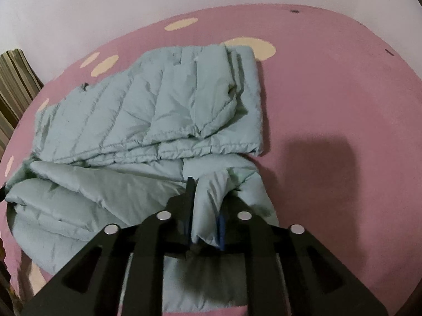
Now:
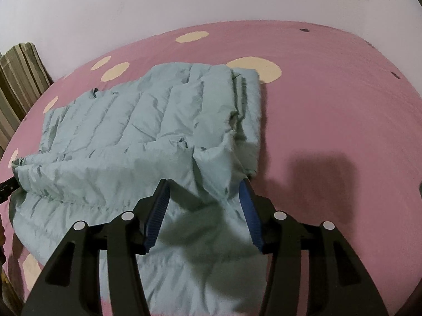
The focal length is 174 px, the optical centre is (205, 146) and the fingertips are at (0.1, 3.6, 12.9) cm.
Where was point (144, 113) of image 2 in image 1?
[136, 97]
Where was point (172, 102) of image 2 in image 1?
[165, 84]
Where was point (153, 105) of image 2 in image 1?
[145, 88]
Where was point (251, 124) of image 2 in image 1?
[251, 98]
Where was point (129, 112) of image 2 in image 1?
[121, 99]
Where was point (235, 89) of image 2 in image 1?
[231, 64]
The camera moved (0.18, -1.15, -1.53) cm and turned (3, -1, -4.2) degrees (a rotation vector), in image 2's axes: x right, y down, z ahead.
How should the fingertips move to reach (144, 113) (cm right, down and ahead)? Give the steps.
Match in image 1: (136, 97)
Lens distortion: too large to triangulate
Depth by eye ≈ 22.3 cm
Right of the camera ≈ -8.3 cm
Down from the camera ≈ -4.5 cm
Offset = (right, down, depth) − fingertips = (-8.3, -4.5, 22.3) − (0.1, 3.6, 12.9) = (-8.4, -8.1, 9.4) cm
Between the fingers? no
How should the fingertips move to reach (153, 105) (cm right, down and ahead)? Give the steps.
Match in image 1: (145, 88)
Lens distortion: too large to triangulate
Depth by eye ≈ 23.0 cm
Right of the camera ≈ -7.2 cm
Down from the camera ≈ -5.7 cm
Offset = (right, down, depth) − fingertips = (-7.2, -5.7, 23.0) − (0.1, 3.6, 12.9) = (-7.3, -9.3, 10.1) cm
Between the fingers? no
